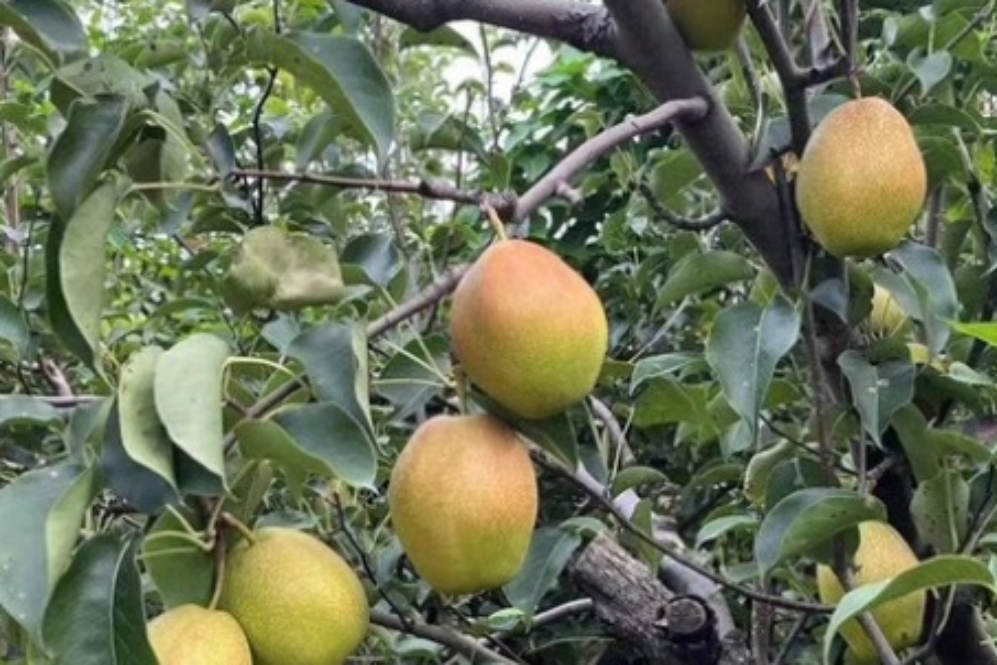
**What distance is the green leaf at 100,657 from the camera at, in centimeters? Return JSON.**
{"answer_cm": 93.7}

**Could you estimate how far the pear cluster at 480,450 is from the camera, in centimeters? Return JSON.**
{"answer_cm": 108.0}

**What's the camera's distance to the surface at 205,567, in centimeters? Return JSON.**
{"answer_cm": 108.5}

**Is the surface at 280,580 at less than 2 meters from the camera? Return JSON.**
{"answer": true}

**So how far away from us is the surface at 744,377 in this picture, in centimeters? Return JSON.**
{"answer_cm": 125.2}

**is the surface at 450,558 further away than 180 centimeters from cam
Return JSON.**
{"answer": false}

